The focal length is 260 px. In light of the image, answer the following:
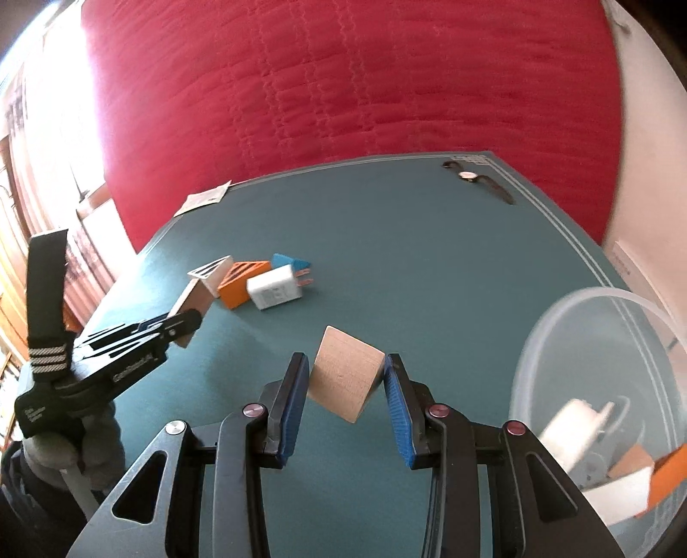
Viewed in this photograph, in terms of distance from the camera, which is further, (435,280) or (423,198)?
(423,198)

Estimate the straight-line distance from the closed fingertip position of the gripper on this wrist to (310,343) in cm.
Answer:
8.4

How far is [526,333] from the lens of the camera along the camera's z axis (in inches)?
6.79

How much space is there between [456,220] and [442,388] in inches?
8.63

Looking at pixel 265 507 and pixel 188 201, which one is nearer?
pixel 265 507

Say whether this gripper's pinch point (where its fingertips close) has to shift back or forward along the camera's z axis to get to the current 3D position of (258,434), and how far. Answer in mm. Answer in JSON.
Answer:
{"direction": "back", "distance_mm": 58}

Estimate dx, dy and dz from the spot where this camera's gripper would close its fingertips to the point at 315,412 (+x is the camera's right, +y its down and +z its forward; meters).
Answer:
(-0.021, 0.044, 0.035)

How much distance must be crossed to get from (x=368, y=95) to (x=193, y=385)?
1.971ft

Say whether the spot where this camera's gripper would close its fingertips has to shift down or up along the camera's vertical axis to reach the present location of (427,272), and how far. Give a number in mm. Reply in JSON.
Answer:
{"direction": "up", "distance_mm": 55}

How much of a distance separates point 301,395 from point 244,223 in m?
0.371

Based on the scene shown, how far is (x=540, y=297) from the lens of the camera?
193 mm

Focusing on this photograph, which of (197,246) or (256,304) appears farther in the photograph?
(197,246)

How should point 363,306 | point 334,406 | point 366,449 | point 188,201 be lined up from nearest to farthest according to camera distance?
point 334,406 < point 366,449 < point 363,306 < point 188,201

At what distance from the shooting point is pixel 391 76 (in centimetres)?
42.1

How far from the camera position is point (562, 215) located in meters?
0.276

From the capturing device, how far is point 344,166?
20.40 inches

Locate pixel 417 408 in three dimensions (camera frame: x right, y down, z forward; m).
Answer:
(0.025, 0.040, 0.082)

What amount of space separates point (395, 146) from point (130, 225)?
0.940 metres

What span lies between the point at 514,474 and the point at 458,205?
343 mm

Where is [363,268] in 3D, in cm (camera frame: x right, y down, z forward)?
(1.9, -2.4, 26.4)

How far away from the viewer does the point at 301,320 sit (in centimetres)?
22.8

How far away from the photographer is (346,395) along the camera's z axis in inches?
4.39

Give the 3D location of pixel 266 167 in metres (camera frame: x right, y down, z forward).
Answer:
(-0.194, -0.310, 0.588)

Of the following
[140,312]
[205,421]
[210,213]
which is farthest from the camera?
[210,213]

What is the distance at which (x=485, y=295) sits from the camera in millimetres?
210

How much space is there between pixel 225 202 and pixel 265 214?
178mm

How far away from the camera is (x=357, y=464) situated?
134mm
